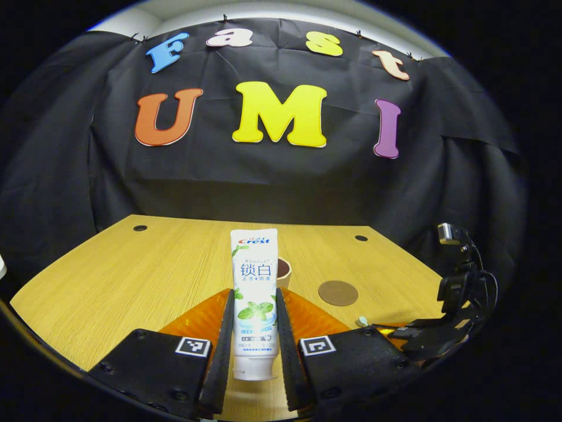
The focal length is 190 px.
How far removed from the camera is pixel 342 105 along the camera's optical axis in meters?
0.614

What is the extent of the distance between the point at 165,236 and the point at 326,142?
26.55 inches

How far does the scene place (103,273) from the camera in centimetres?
24.2

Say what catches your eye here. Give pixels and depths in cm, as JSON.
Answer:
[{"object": "cup", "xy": [284, 271], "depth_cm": 27.7}, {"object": "toothpaste", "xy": [254, 299], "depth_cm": 12.0}, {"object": "coaster", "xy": [338, 292], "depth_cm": 33.8}]

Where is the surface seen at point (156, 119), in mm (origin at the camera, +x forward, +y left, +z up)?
(530, 474, 421)

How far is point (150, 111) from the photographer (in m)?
0.513

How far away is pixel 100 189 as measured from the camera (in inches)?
20.40

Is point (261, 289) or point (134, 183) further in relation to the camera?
point (134, 183)

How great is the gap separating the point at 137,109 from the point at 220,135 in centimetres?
41.6

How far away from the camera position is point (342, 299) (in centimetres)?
31.5

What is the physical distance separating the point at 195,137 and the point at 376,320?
80.0 centimetres

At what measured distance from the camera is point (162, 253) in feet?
1.270

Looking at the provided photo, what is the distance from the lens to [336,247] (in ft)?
1.795

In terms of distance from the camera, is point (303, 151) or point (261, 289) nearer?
point (261, 289)

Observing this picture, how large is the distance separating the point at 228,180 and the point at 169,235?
0.312 meters

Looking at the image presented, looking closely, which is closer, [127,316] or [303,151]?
[127,316]

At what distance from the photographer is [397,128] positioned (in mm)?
628

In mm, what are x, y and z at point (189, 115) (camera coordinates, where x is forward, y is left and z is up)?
(559, 330, 418)
